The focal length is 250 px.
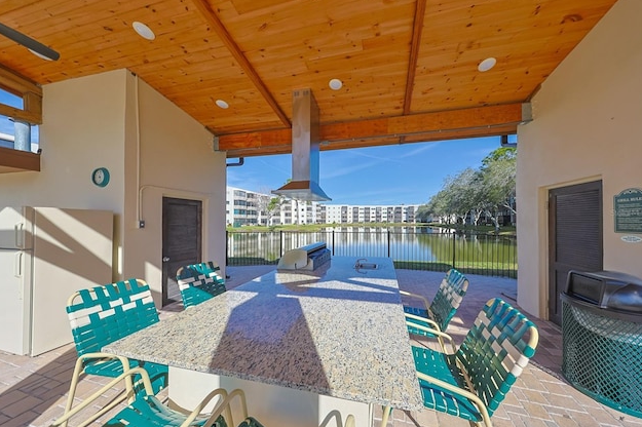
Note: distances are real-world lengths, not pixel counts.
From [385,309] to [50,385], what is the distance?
109 inches

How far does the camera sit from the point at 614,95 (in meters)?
2.22

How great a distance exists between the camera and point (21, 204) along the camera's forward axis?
3653 mm

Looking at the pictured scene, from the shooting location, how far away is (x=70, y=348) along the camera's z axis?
8.62ft

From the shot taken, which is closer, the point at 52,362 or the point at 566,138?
the point at 52,362

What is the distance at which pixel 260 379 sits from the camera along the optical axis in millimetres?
898

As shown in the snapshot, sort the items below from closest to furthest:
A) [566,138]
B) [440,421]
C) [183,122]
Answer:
1. [440,421]
2. [566,138]
3. [183,122]

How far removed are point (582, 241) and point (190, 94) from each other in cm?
527

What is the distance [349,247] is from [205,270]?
285 inches

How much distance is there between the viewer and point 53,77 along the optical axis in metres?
3.33

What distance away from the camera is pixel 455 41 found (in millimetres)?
2593

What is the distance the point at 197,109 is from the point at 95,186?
72.2 inches

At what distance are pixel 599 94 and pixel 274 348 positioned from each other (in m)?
3.55

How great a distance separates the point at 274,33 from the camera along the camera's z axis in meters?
2.57

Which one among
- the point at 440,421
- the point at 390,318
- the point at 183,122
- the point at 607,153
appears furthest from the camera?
the point at 183,122

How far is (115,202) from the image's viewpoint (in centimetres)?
317

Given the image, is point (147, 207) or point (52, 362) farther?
point (147, 207)

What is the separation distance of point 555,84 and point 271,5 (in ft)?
10.9

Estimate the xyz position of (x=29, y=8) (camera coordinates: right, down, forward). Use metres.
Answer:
(-2.77, -1.95, 2.34)

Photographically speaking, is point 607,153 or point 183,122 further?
point 183,122

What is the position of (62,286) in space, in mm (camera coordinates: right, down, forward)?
(-2791, 791, 2670)

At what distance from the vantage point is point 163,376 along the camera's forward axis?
1461 mm

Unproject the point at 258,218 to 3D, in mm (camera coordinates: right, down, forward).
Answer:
(-10208, 752, 40480)
